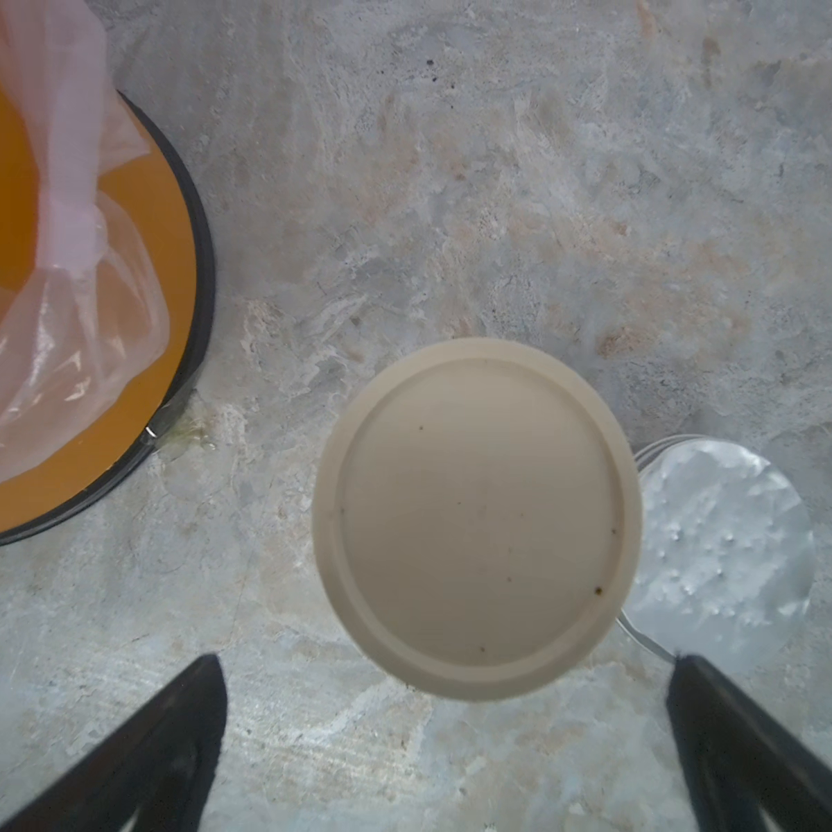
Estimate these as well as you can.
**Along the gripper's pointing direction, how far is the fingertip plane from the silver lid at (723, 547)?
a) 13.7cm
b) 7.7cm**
b

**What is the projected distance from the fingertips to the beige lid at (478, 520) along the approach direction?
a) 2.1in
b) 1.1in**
b

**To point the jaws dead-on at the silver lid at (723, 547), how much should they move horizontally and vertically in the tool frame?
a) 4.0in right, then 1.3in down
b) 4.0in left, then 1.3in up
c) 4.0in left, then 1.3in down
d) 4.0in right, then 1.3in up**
a

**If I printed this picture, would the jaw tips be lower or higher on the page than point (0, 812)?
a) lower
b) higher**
b

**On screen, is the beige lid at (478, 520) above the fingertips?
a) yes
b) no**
a

